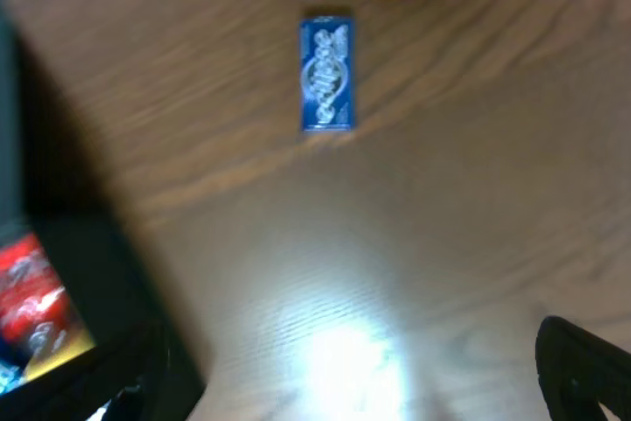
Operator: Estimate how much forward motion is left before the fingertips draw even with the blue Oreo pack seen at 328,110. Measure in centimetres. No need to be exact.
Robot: 20
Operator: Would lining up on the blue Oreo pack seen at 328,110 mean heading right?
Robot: no
